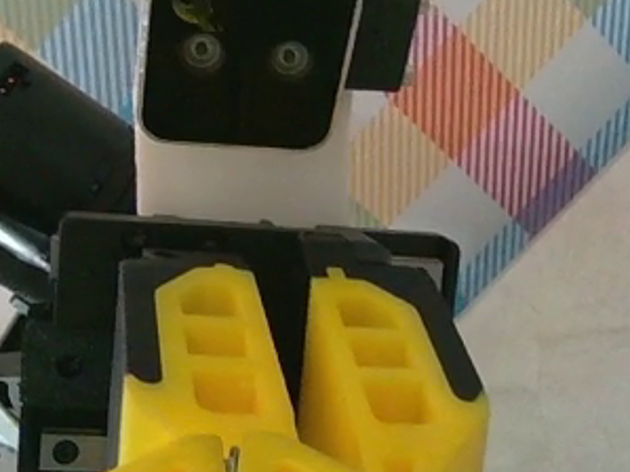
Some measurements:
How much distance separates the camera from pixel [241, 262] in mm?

About 164 mm.

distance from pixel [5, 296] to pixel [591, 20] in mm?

About 609 mm.

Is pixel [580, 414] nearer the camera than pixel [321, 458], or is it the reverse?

Pixel [321, 458].

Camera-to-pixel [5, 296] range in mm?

About 351 mm.

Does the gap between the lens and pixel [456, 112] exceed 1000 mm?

No.

